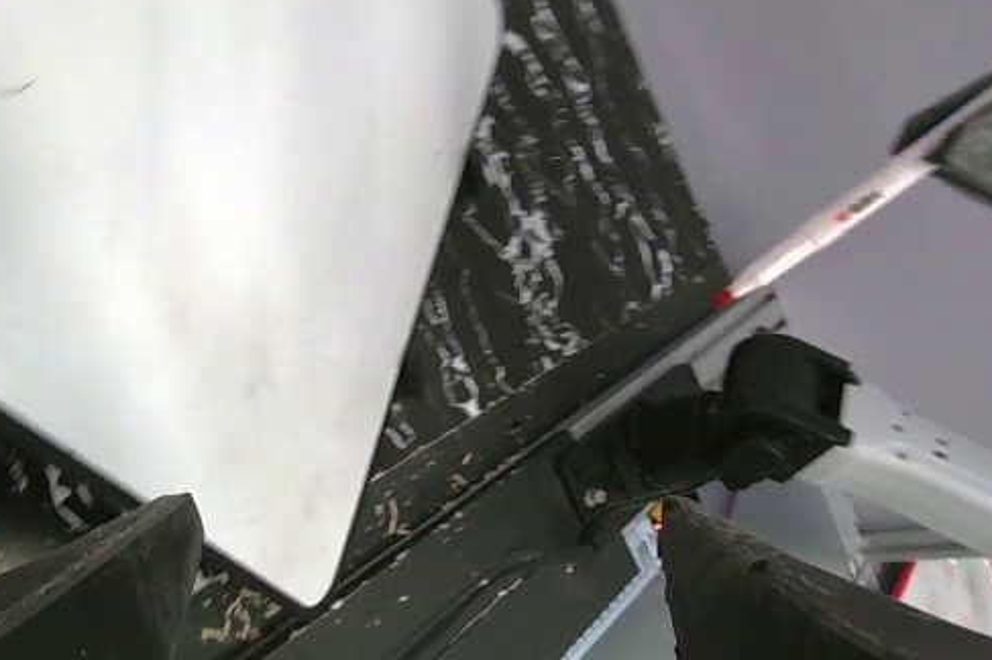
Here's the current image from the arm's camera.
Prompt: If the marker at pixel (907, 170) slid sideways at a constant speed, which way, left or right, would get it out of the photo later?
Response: Left.

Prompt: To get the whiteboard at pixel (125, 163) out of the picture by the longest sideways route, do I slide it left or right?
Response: Right.

